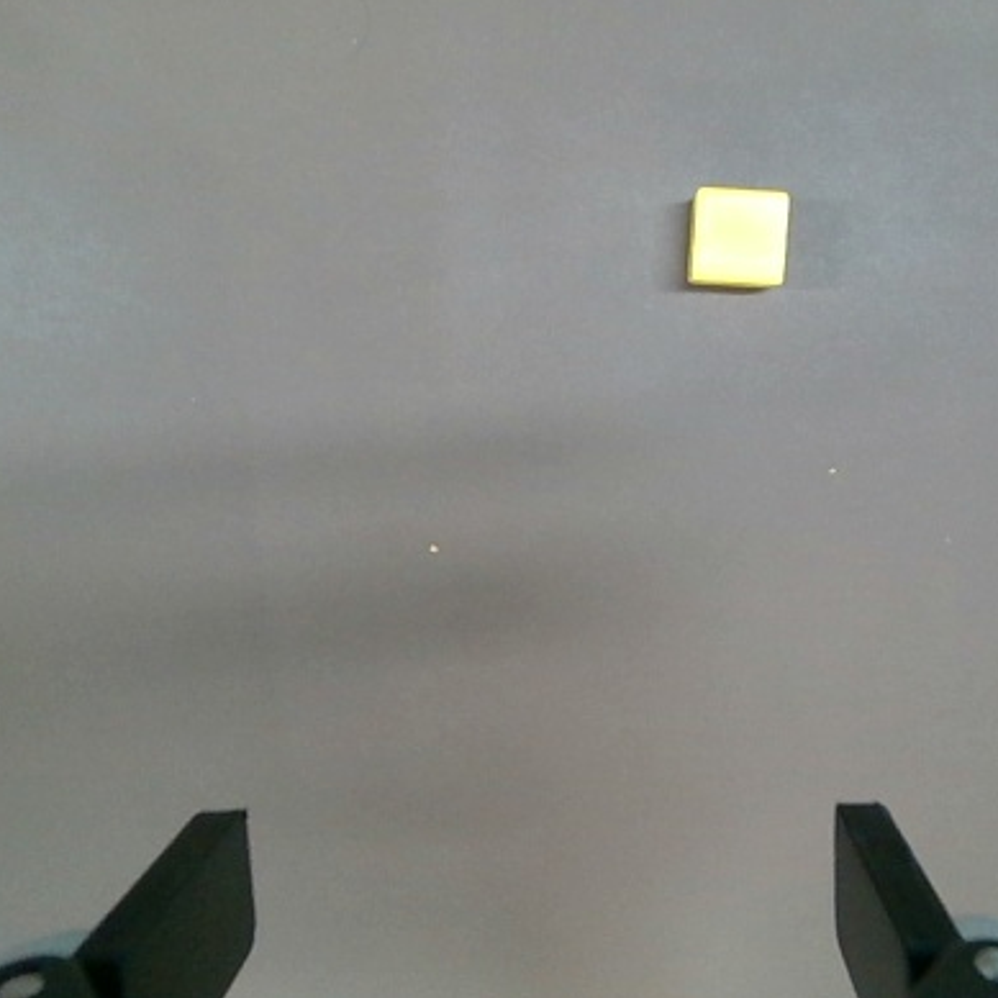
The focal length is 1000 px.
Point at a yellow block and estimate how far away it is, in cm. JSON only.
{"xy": [737, 234], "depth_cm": 52.7}
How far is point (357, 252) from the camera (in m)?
0.584
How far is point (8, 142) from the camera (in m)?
0.582
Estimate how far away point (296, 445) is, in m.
0.603
